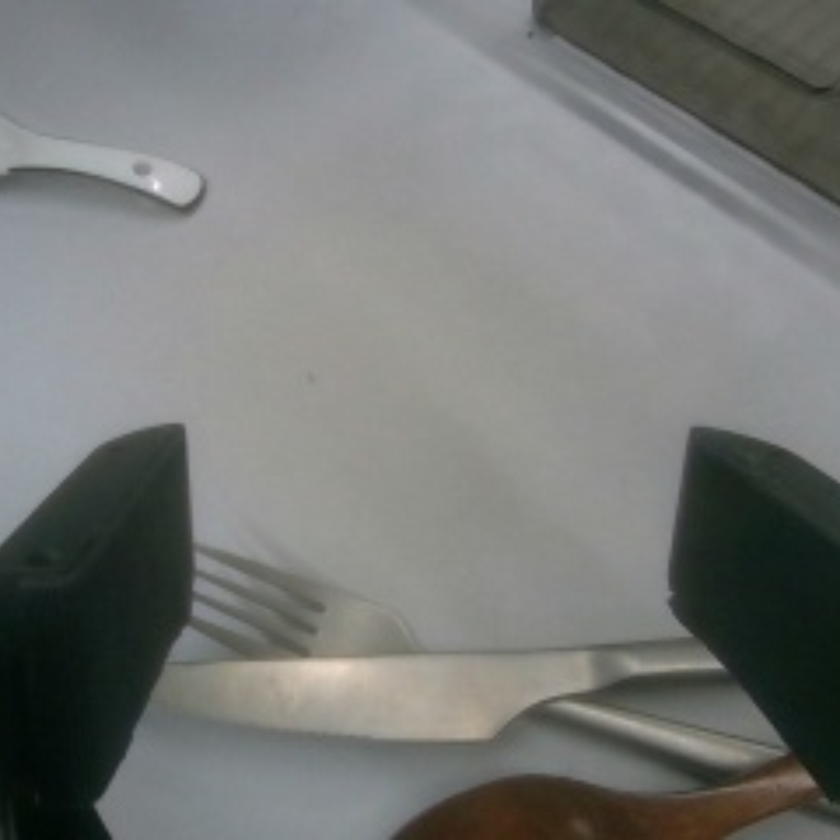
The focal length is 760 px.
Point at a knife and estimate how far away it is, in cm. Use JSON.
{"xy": [418, 694], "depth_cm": 17.5}
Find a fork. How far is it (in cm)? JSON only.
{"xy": [306, 621], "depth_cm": 19.0}
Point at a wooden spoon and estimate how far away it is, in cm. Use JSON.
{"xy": [519, 806], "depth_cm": 15.6}
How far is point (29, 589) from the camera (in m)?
0.07
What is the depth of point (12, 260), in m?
0.26
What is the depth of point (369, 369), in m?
0.23
